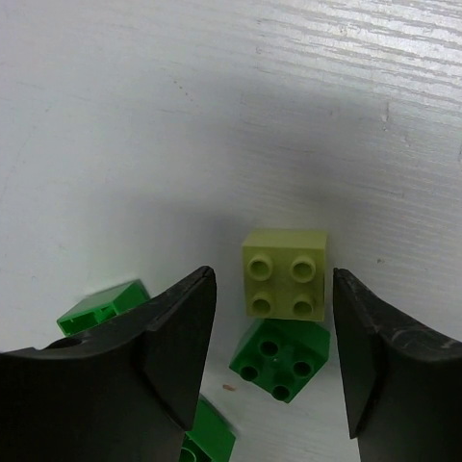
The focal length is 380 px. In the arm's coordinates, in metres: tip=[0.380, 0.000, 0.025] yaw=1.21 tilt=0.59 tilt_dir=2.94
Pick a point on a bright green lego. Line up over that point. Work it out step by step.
Bright green lego: pixel (279, 358)
Spot straight below the gripper: (272, 277)
Gap right in the image: about 0.003 m
Gap up in the image: about -0.034 m
Image right, in the arm's axes = (cos(yaw), sin(yaw)) = (cos(1.21), sin(1.21)) = (0.353, 0.936)
Image up, in the arm's axes = (-sin(yaw), cos(yaw)) = (-0.936, 0.353)
Move = gap right * image right + gap up * image up = 0.003 * (0.353, 0.936) + (-0.034) * (-0.936, 0.353) = (0.033, -0.009) m
Goal = tip + move = (0.380, 0.000) + (0.033, -0.009) = (0.413, -0.009) m
Length of the move = sqrt(0.033^2 + (-0.009)^2) = 0.034 m
Lined up before moving (within 0.02 m)? 0.034 >= 0.02, so no
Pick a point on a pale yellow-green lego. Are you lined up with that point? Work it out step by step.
Pale yellow-green lego: pixel (285, 273)
Spot straight below the gripper: (272, 277)
Gap right in the image: about 0.006 m
Gap up in the image: about 0.006 m
Image right, in the arm's axes = (cos(yaw), sin(yaw)) = (cos(1.21), sin(1.21)) = (0.353, 0.936)
Image up, in the arm's axes = (-sin(yaw), cos(yaw)) = (-0.936, 0.353)
Move = gap right * image right + gap up * image up = 0.006 * (0.353, 0.936) + 0.006 * (-0.936, 0.353) = (-0.003, 0.008) m
Goal = tip + move = (0.380, 0.000) + (-0.003, 0.008) = (0.377, 0.008) m
Length of the move = sqrt((-0.003)^2 + 0.008^2) = 0.009 m
Lined up (within 0.02 m)? 0.009 < 0.02, so yes
